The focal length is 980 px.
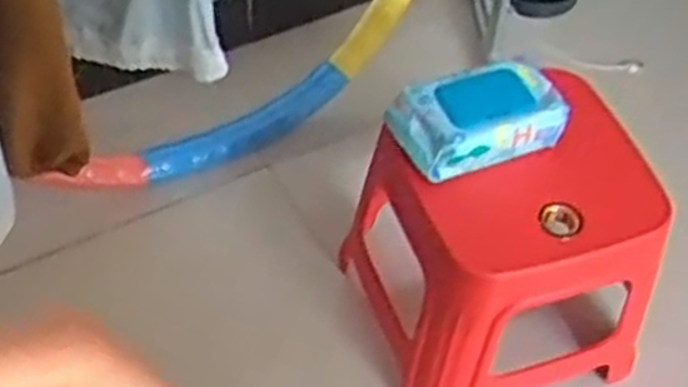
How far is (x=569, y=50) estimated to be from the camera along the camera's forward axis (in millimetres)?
1492

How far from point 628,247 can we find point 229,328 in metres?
0.569

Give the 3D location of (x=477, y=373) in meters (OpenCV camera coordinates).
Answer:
(0.147, 0.199, 1.077)

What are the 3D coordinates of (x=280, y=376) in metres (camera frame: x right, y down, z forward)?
(-0.085, 0.245, 1.317)

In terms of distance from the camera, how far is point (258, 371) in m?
1.320

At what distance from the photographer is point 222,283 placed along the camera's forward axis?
4.354 feet

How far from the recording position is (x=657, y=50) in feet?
5.061

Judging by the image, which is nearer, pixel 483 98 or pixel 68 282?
pixel 483 98

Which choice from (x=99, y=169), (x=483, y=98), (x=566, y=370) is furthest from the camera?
(x=99, y=169)

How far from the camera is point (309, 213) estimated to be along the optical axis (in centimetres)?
135.7

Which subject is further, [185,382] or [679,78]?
[679,78]

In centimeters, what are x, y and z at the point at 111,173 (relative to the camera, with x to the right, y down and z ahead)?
(-29.8, -2.6, 127.3)

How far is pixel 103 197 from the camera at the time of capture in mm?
1273

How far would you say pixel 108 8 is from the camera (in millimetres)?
933

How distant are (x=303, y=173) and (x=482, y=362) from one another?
42.1 centimetres

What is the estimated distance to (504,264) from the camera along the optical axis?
3.118ft

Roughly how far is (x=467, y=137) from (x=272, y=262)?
437 mm

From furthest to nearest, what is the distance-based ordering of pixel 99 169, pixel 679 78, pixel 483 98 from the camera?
pixel 679 78, pixel 99 169, pixel 483 98

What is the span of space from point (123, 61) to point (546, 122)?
1.419 feet

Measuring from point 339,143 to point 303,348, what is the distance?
0.950ft

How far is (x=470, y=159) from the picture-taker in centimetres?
100.1

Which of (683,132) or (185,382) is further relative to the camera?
(683,132)

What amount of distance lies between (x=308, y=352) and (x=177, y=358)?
17.4 centimetres
